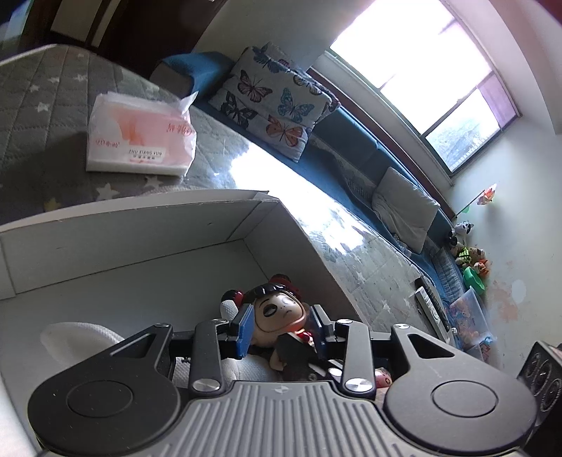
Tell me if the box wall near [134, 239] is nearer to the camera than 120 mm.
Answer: Nope.
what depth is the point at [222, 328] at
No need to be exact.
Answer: Roughly 104 mm from the viewpoint.
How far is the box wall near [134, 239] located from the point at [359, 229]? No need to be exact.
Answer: Best guess: 457 mm.
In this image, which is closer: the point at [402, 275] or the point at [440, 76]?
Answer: I'd say the point at [402, 275].
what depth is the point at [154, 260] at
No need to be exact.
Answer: Roughly 199 mm from the viewpoint.
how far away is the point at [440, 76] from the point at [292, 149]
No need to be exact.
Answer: My estimate is 2041 mm.
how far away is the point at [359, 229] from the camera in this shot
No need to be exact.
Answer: Looks like 530 mm.
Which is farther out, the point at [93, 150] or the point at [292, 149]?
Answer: The farther one is the point at [292, 149].
